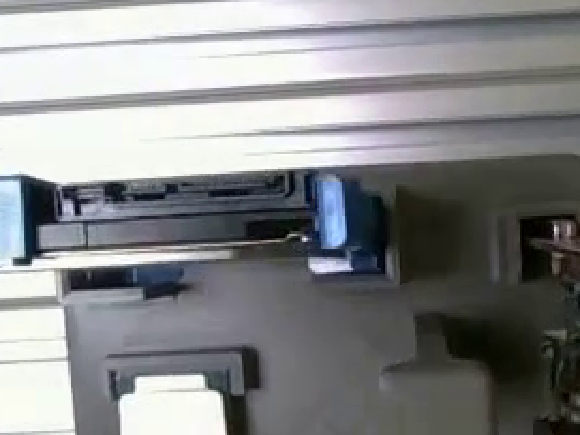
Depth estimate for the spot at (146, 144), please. approx. 36.4 cm
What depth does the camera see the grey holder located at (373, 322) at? approx. 34.0 cm
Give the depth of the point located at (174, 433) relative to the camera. approx. 33.6 cm
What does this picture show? It shows a long black part held between two blue pieces on a grey surface, with pale ridged panels along the top.
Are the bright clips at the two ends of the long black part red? No, they're blue.
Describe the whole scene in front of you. Pale, ridged panels run across the top of the view, with a grey surface below them. A long black part with blue pieces at its ends sits just under the panels on the left. Lower down there are a white object in a dark grey bracket and a grey raised shape, with some intricate, partly visible parts at the right edge.
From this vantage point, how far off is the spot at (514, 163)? approx. 33.5 cm
